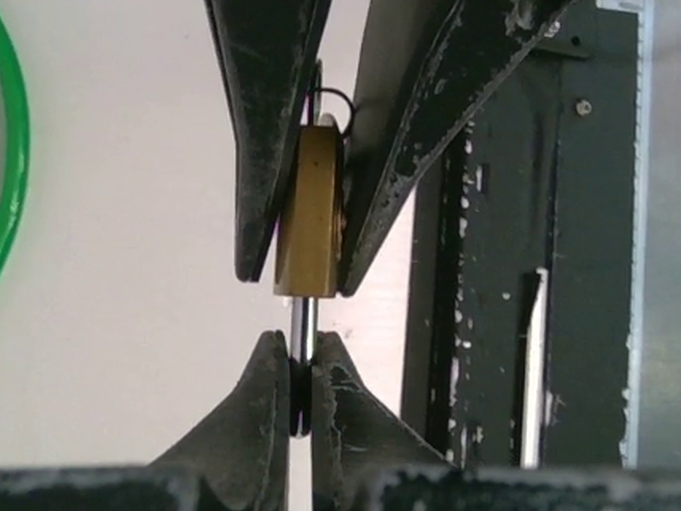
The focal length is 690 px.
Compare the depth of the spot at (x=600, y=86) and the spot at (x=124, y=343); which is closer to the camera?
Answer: The spot at (x=124, y=343).
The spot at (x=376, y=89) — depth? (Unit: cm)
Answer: Around 12.3 cm.
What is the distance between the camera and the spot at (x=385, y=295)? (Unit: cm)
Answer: Around 39.6 cm.
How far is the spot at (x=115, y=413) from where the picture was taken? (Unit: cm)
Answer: Around 34.7 cm.
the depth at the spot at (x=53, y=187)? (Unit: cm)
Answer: Around 34.4 cm.
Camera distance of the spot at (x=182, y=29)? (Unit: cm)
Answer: Around 36.9 cm.
